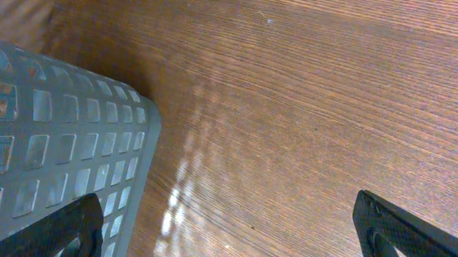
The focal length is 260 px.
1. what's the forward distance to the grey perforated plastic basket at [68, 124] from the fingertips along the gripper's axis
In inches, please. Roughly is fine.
4 in
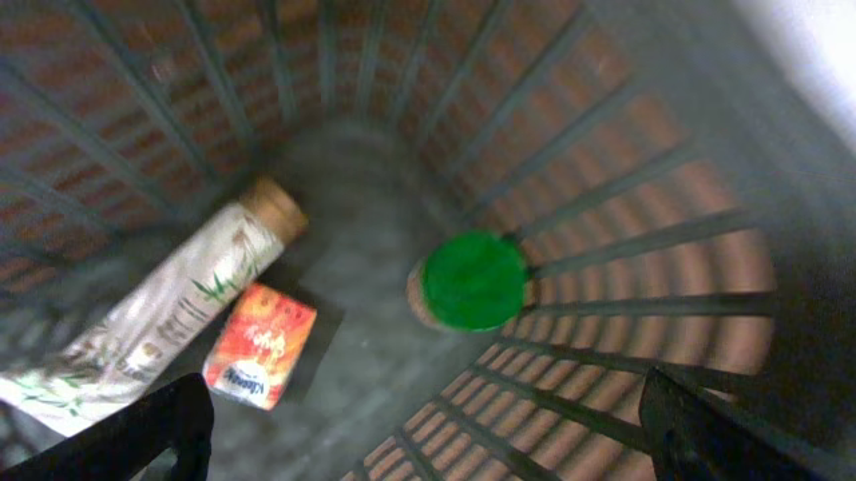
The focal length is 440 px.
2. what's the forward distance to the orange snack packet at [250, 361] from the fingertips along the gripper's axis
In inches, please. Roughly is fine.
6 in
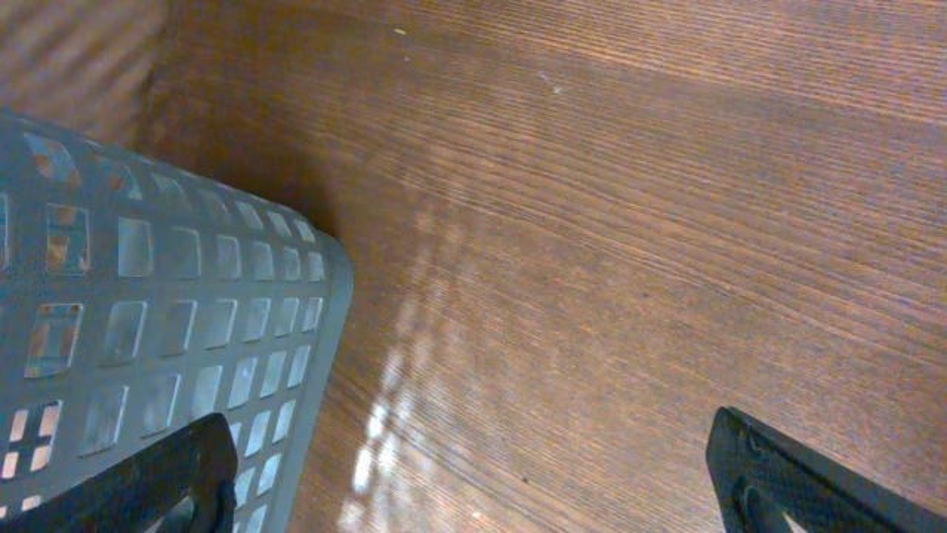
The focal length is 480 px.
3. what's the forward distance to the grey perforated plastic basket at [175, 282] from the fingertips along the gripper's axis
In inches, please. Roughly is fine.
4 in
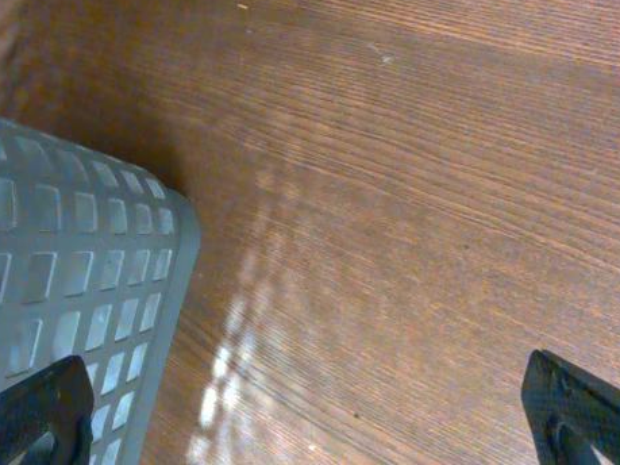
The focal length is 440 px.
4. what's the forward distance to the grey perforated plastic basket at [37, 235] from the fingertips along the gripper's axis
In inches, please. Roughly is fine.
4 in
